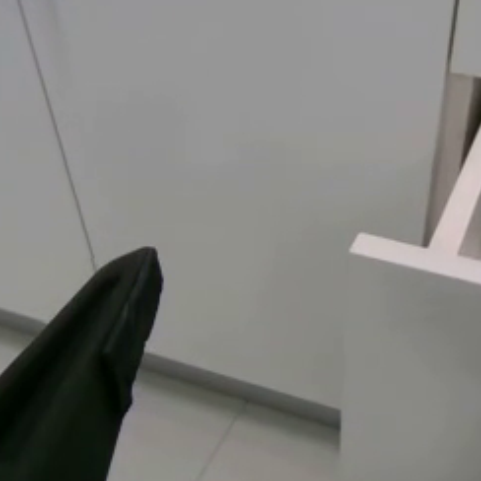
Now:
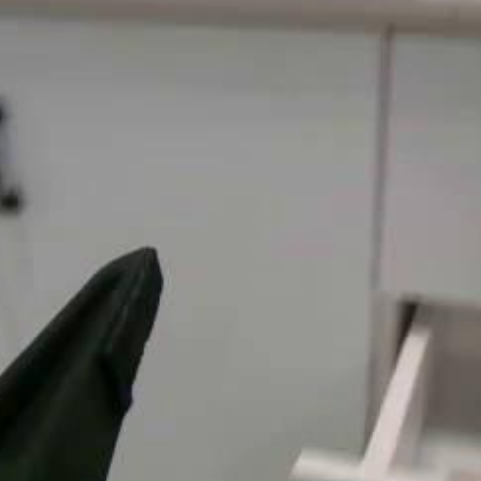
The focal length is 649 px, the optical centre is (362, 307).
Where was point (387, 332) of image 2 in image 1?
[460, 117]
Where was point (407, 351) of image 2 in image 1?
[480, 143]
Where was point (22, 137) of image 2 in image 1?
out of view
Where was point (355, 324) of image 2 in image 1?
[423, 111]
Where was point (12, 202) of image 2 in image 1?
out of view
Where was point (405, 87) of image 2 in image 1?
out of view
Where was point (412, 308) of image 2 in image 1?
out of view
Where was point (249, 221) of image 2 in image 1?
out of view
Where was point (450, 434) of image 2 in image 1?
out of view
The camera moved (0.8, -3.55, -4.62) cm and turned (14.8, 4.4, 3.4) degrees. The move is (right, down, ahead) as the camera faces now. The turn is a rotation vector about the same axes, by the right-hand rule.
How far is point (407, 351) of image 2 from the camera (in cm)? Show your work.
In image 1: (480, 143)
Lens distortion: small
Corrected for the turn = (480, 143) rotated by (-14.8, -4.4, -3.4) degrees = (421, 310)
Parallax in y = 310 − 351 = -41 px
Pixels from centre = 310 − 307 = 3 px
Depth = (focal length × move down − pixels from centre × move ahead) / parallax = (649 × (-3.55) − 3 × (-4.62)) / (-41) = (-2303.95 − (-13.86)) / (-41) = -2290.09 / (-41) = 55.9 cm
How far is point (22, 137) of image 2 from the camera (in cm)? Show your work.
In image 1: out of view, so can't triangulate
Depth ≈ 57.5 cm
